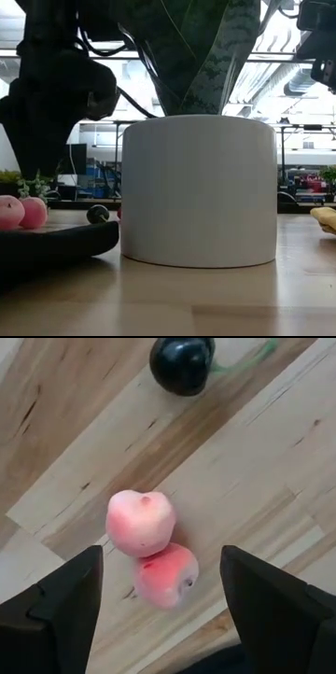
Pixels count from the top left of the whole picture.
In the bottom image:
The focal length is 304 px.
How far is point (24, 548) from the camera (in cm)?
16.0
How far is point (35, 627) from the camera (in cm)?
5.3
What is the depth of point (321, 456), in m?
0.15
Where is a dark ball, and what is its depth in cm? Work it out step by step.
Location: (182, 361)
Edges: (150, 367), (210, 367)
Apparent size = 210 - 150 = 60 px
True size: about 2.3 cm
Distance = focal length * true size / apparent size = 304 * 2.3 / 60 = 11.7 cm
